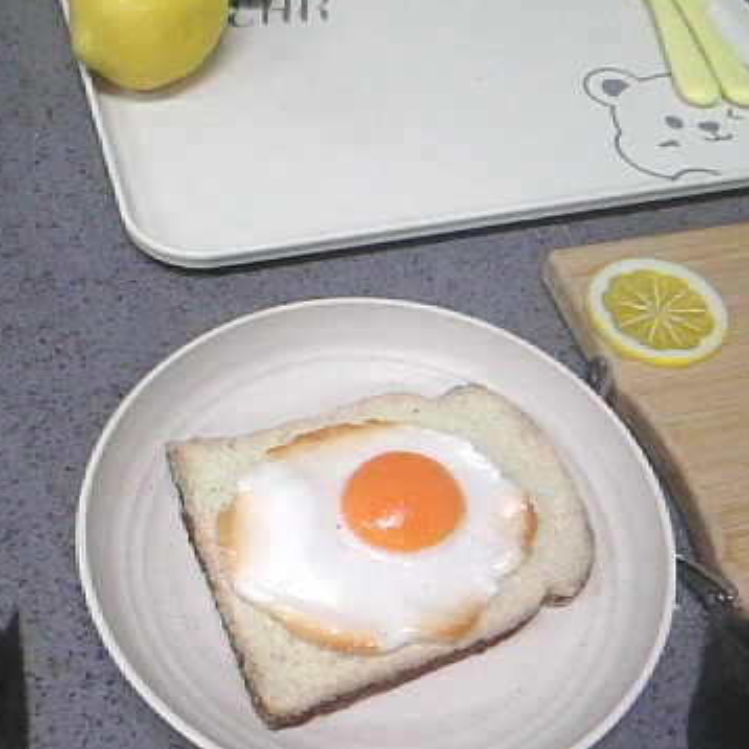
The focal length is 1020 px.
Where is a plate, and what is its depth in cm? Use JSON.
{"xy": [482, 727], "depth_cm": 32.2}
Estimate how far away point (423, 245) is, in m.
0.461
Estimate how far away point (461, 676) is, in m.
0.334
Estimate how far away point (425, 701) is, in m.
0.328
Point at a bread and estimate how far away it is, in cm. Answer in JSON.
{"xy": [300, 678], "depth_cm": 31.2}
